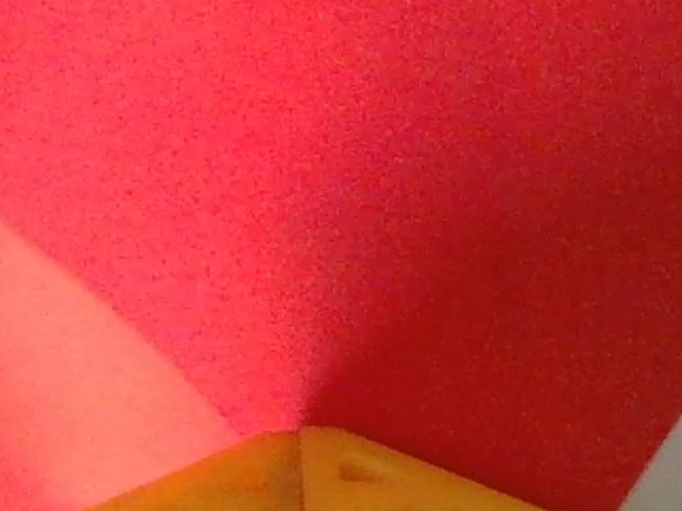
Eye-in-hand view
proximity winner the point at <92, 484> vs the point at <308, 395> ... the point at <308, 395>
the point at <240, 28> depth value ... 8.0 centimetres
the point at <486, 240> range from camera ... 7.2 centimetres
